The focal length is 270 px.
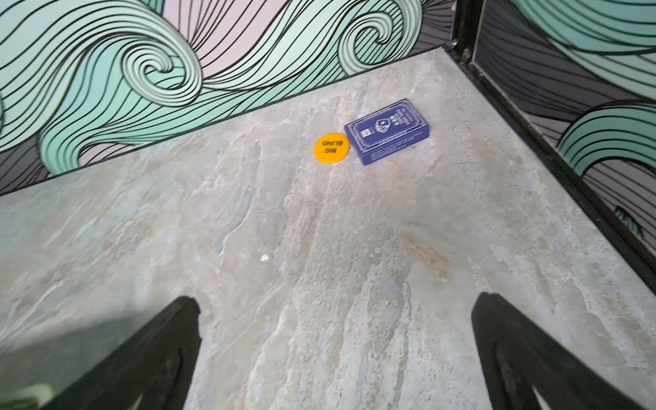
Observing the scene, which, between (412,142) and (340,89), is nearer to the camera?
(412,142)

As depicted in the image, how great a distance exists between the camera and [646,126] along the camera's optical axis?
0.774ft

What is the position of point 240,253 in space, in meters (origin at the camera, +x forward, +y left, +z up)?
(0.322, 0.100, -0.051)

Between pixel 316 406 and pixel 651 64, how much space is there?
1.231 ft

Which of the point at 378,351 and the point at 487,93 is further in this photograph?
the point at 487,93

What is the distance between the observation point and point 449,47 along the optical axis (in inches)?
18.23

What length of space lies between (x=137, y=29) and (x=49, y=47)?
11.0 centimetres

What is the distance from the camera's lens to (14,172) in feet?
1.476

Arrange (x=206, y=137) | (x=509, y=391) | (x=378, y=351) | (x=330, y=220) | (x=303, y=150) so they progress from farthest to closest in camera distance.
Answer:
(x=206, y=137) > (x=303, y=150) > (x=330, y=220) > (x=378, y=351) > (x=509, y=391)

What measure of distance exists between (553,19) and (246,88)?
40.6 centimetres

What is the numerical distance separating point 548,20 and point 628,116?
13.0 centimetres

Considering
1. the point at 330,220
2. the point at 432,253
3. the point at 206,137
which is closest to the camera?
the point at 432,253

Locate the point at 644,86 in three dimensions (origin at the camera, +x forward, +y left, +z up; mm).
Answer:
(226, -272, 95)

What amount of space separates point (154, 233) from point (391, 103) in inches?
15.20

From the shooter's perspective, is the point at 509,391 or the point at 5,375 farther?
the point at 5,375

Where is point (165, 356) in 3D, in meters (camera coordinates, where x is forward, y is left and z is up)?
(0.078, 0.044, -0.038)

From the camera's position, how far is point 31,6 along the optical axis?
12.77 inches

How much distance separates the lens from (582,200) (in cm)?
28.2

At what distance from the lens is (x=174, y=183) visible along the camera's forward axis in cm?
43.2

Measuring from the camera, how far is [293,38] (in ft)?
1.336

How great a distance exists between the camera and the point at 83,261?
37.3 cm

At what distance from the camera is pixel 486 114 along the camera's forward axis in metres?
0.362

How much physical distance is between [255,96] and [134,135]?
207mm
